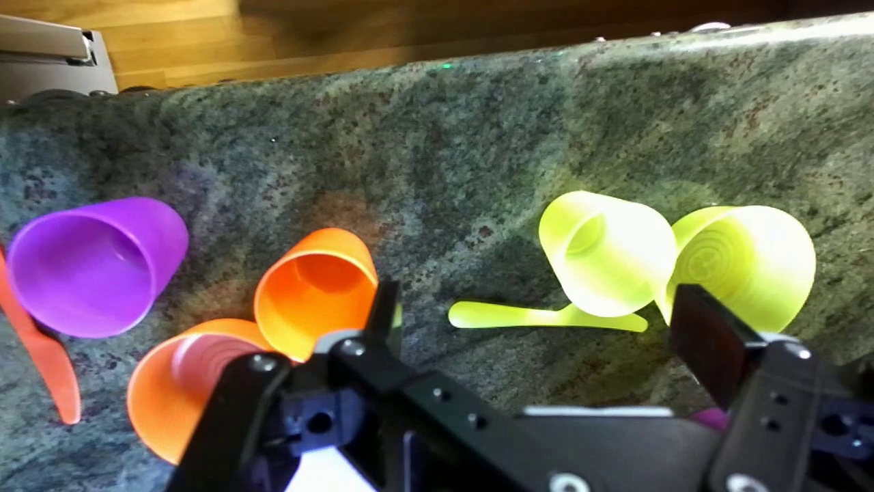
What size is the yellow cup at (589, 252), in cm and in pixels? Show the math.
Physical size ≈ 9.0 cm
Edge pixels: (540, 241), (671, 272)
Size in the image = √((671 - 540)² + (272 - 241)²) = 135 px
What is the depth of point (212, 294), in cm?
38.5
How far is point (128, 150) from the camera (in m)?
0.346
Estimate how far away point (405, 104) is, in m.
0.356
